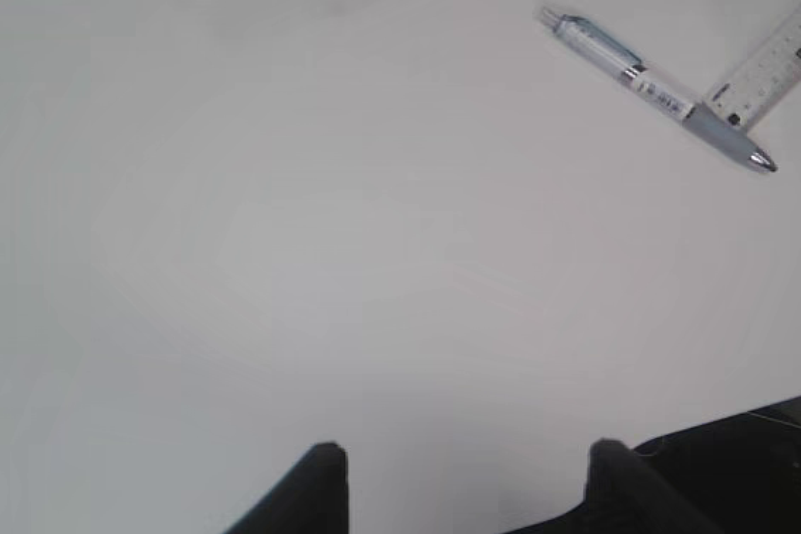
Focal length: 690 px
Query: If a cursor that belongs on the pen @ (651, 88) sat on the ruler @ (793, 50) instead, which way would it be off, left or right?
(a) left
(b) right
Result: b
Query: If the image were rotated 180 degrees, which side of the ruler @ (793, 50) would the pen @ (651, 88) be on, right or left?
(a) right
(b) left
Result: a
